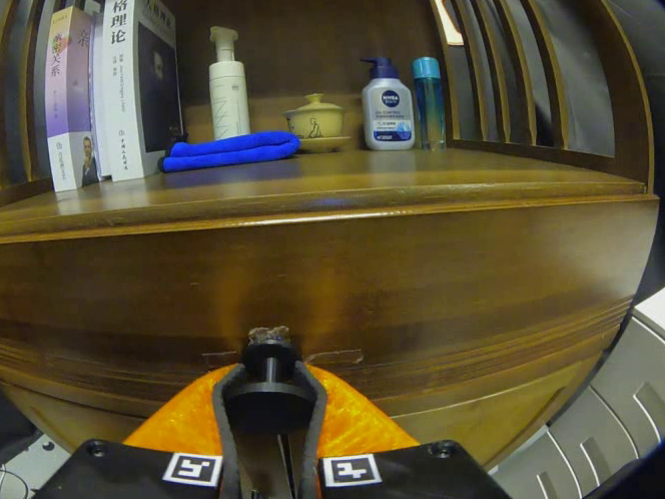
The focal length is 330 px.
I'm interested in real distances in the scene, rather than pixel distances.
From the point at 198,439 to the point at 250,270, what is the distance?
0.077 m

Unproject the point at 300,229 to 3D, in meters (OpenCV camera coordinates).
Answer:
(-0.012, -0.009, 0.125)

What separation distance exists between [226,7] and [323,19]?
5.95 inches

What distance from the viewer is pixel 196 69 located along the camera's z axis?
14.84 inches

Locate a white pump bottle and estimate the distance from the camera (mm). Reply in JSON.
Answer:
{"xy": [228, 86], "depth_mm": 310}

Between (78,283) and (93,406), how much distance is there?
0.107 m

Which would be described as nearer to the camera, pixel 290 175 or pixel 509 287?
pixel 509 287

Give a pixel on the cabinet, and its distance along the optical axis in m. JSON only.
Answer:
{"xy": [290, 267], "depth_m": 0.130}

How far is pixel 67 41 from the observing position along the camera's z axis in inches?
6.71

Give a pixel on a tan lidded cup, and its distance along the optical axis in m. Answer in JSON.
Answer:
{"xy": [315, 118], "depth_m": 0.348}

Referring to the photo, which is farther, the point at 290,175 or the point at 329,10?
the point at 329,10

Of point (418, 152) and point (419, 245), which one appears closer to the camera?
point (419, 245)

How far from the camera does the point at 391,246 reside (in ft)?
0.431

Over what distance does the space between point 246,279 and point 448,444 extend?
0.102 meters

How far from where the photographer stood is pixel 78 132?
8.97 inches

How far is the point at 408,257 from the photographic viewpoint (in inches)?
5.27

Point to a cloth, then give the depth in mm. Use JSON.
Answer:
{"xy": [230, 150], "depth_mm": 292}

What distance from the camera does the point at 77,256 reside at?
0.117 metres

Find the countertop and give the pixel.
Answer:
(330, 176)

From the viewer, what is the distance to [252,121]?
42.2 cm

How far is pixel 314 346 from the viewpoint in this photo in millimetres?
145

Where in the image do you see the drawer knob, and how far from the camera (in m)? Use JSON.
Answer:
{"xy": [268, 367], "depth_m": 0.127}

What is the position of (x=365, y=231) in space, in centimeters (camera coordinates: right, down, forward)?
(1.3, -0.8, 12.8)
